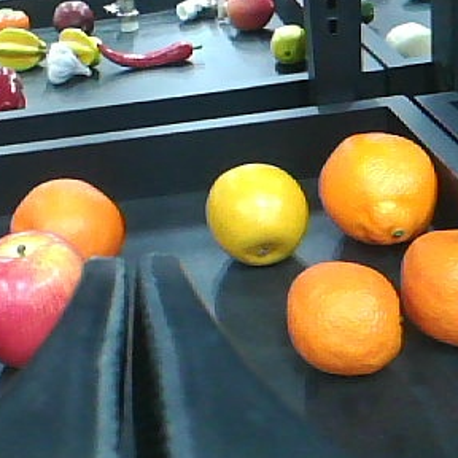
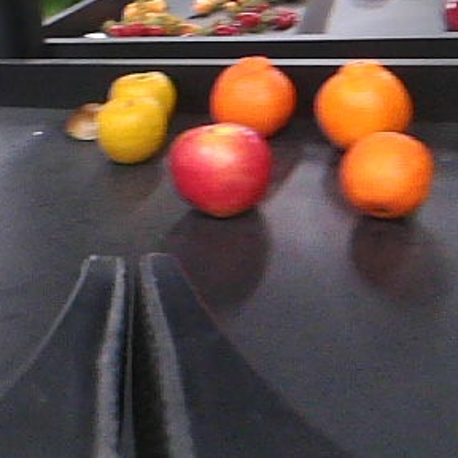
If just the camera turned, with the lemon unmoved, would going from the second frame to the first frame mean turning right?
no
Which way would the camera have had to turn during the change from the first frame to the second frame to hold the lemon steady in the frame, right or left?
left
